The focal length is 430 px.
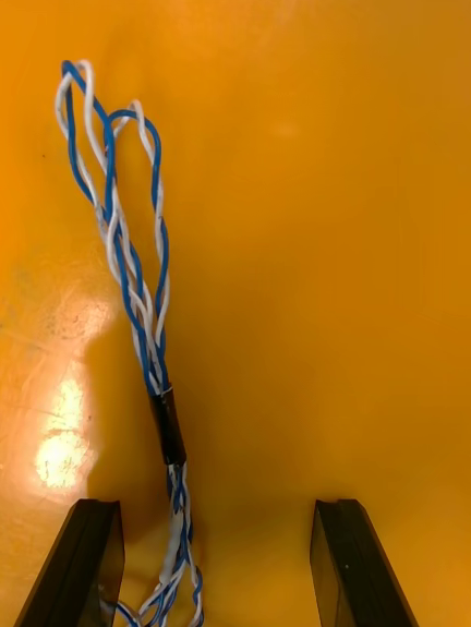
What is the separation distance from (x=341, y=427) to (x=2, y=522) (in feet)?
0.292

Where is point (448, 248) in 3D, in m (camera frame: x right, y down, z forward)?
(0.043, -0.013, 0.088)

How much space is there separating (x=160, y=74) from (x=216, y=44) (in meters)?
0.012

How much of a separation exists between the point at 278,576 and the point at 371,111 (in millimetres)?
111

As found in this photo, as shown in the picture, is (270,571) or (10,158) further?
(270,571)

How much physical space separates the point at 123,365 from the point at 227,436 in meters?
0.029

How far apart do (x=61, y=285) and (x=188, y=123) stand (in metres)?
0.043

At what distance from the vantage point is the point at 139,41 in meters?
0.078

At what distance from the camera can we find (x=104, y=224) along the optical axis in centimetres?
8.8

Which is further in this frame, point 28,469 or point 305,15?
point 28,469

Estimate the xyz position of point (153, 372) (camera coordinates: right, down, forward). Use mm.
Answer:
(-19, 13, 96)

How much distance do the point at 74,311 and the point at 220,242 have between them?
0.116ft

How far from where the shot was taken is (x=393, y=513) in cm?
10.6

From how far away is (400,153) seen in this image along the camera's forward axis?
0.083 meters

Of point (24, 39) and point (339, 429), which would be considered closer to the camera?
point (24, 39)

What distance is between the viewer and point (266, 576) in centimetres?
11.2

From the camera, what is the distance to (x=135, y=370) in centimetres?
9.7

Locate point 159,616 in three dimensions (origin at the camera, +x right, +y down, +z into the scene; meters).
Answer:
(-0.020, 0.079, 0.113)

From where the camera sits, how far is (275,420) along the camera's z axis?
0.327 ft

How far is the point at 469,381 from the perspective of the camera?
9.6cm

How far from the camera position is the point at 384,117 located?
0.081m
